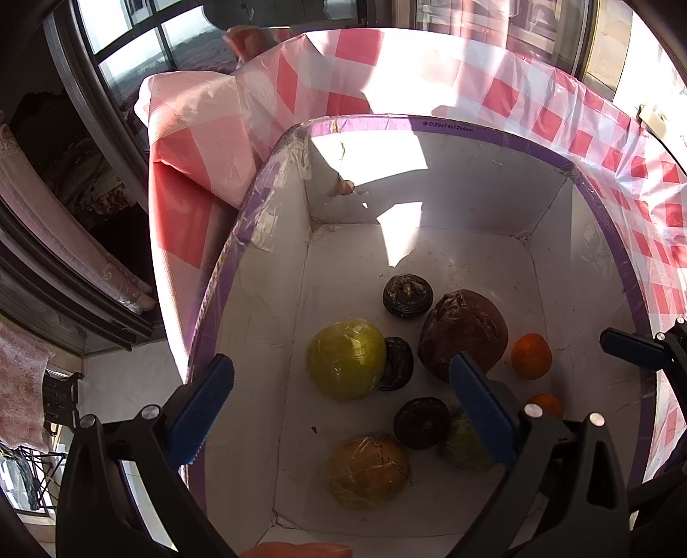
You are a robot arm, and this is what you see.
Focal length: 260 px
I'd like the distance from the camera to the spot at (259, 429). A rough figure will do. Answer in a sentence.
The spot at (259, 429) appears at a camera distance of 15 cm.

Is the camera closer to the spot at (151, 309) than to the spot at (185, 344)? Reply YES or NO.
NO.

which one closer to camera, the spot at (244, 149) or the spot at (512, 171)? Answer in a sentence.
Between the spot at (244, 149) and the spot at (512, 171), the one more in the foreground is the spot at (244, 149).

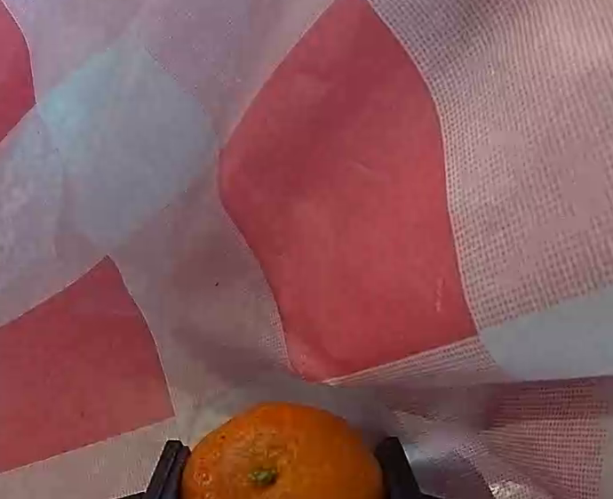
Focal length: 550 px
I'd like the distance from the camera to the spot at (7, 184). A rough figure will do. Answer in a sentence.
The spot at (7, 184) appears at a camera distance of 16 cm.

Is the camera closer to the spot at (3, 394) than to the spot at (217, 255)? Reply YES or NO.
NO.

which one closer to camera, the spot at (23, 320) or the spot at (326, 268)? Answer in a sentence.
Between the spot at (23, 320) and the spot at (326, 268), the one more in the foreground is the spot at (326, 268).

